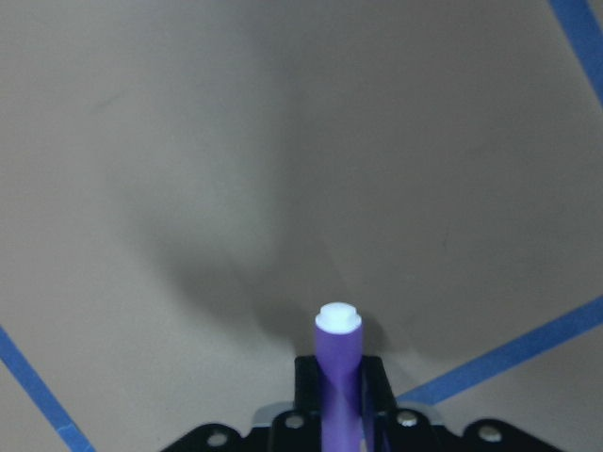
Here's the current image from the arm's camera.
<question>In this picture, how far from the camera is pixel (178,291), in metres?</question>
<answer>0.168m</answer>
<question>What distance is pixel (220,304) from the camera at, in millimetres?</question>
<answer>167mm</answer>
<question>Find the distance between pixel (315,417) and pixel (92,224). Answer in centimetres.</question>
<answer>10.9cm</answer>
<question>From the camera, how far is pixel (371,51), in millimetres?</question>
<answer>145mm</answer>
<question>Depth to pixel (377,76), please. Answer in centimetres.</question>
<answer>14.7cm</answer>
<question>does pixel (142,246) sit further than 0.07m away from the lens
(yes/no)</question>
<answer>yes</answer>
